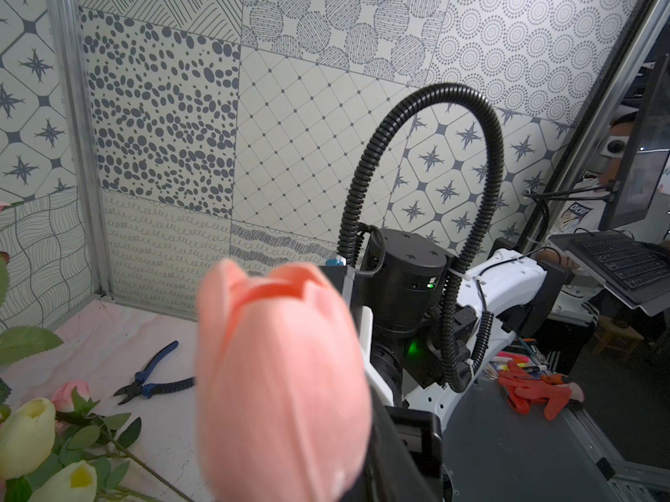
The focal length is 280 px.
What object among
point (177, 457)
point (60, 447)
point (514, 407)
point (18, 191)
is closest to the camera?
point (60, 447)

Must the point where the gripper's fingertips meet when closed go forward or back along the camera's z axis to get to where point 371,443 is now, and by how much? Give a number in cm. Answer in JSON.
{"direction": "back", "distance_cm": 2.5}

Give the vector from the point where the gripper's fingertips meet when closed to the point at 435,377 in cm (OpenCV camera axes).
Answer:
(8.8, 5.2, 14.9)

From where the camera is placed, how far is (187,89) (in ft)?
1.81

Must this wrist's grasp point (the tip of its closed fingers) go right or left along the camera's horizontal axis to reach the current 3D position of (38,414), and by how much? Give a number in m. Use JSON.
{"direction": "left", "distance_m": 0.213}

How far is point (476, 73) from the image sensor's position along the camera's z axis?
1.719ft

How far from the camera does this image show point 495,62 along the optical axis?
0.52 metres

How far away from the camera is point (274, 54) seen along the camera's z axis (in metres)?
0.52

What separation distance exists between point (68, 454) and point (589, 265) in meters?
0.93

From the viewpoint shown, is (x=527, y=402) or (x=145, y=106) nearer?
(x=145, y=106)

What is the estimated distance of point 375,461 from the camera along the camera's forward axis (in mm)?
66

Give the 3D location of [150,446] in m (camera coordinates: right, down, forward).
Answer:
(-0.311, 0.308, 0.472)

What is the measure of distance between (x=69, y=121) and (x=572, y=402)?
1365mm

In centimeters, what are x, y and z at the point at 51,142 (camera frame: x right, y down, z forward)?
(-57.5, -20.5, 54.5)

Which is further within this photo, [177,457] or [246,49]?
[246,49]

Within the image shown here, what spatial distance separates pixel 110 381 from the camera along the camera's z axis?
21.38 inches

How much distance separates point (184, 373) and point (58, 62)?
2.080ft

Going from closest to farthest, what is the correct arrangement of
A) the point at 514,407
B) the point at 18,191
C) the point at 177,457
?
the point at 177,457 → the point at 18,191 → the point at 514,407

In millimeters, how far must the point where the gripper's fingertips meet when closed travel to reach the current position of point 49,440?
254

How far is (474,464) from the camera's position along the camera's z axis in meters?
0.58

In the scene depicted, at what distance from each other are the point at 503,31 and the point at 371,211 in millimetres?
381

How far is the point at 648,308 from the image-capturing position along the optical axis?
0.51m

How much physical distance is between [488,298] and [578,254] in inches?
16.15

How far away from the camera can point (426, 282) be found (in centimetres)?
19.2

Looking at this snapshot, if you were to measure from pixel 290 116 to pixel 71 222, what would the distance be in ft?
1.83

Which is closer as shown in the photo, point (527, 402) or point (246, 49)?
point (246, 49)

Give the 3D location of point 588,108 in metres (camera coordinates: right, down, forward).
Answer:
(0.484, -0.256, 0.547)
